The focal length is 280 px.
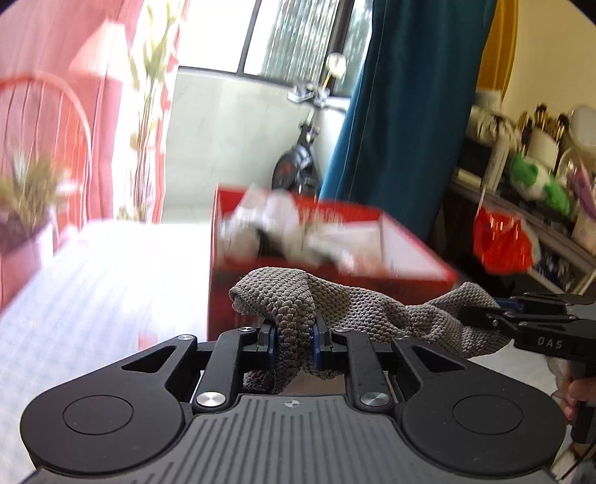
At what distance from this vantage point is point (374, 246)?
41.7 centimetres

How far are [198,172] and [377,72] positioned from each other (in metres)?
1.693

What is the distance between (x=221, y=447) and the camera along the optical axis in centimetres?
4.3

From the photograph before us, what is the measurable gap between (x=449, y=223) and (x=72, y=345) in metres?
1.041

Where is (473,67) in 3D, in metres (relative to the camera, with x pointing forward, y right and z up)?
(0.417, 0.401, 0.409)

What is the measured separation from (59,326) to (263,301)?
30.2 cm

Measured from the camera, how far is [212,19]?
1.426 m

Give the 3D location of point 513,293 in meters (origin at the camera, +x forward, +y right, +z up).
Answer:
(0.790, 0.824, -0.158)

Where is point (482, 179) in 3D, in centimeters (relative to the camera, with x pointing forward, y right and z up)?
(58.7, 49.4, 18.7)

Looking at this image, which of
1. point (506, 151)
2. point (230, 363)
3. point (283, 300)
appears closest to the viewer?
point (230, 363)

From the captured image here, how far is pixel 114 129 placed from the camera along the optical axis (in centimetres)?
50.4

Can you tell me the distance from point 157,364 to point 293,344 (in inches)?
2.64

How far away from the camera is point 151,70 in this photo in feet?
1.900

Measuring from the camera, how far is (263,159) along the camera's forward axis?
206.7cm

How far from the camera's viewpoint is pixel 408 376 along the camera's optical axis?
2.78 inches

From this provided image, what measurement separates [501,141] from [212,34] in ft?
6.413

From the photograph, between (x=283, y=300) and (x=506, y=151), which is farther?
(x=506, y=151)

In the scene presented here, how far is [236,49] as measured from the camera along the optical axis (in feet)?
5.369

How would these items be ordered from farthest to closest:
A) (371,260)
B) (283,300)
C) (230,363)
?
(371,260) > (283,300) > (230,363)

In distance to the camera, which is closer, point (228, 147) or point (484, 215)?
point (484, 215)

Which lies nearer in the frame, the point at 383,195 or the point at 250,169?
the point at 383,195

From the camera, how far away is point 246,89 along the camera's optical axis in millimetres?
1755

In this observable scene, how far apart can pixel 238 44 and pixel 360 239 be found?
6.553 ft
